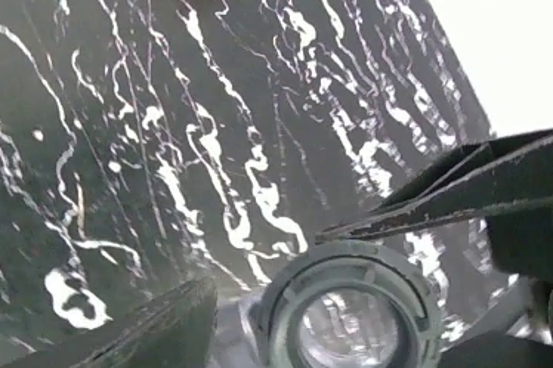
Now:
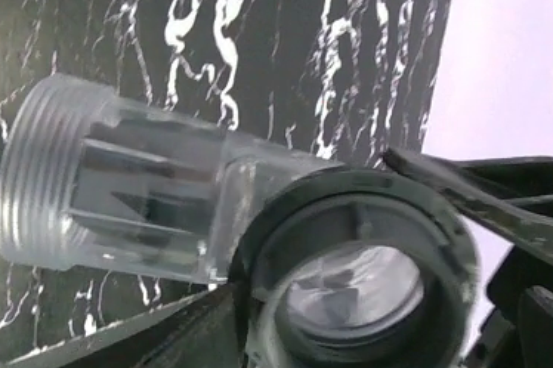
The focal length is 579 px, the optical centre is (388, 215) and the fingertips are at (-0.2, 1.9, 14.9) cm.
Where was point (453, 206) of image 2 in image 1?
[361, 239]
